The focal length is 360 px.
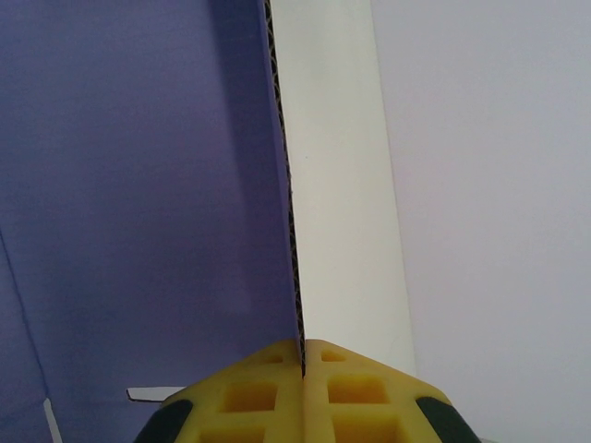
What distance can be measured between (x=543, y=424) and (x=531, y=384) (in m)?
0.072

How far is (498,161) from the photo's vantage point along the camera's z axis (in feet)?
1.480

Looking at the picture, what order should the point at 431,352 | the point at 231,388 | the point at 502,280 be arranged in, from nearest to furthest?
the point at 231,388, the point at 502,280, the point at 431,352

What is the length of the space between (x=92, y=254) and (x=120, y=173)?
29 mm

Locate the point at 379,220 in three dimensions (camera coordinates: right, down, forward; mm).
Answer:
(108, -1, 480)

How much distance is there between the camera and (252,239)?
109 millimetres

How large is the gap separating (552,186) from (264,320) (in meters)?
0.453

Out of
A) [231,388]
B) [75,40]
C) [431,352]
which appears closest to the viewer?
[231,388]

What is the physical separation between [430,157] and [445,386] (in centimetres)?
39.8

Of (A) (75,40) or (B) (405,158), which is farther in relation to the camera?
(B) (405,158)

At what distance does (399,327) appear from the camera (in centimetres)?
55.6

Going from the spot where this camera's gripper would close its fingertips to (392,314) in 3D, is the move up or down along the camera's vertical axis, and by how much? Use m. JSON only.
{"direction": "down", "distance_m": 0.102}

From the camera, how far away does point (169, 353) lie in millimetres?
122

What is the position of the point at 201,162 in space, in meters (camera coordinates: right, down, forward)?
(-0.029, -0.017, 0.108)

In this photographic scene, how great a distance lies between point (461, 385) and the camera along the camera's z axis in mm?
598

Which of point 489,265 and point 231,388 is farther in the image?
point 489,265

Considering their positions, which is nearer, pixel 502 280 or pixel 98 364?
pixel 98 364

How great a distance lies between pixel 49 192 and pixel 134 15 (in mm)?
62

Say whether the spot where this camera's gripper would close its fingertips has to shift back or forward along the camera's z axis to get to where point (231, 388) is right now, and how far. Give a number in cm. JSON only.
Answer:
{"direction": "back", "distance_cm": 2.3}

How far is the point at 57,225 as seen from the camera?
4.65 inches

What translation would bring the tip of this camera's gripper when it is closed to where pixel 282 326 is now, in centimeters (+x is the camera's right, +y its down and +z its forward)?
(-0.6, -0.3, 2.0)

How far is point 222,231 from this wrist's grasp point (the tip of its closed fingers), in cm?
4.4

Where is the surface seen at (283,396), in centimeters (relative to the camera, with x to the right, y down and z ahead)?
(-0.2, 3.2, 6.6)

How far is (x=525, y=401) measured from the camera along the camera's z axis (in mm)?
546

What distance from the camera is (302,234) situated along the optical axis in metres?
0.311

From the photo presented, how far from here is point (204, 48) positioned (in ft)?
0.333

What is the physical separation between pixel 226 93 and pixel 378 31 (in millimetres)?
444
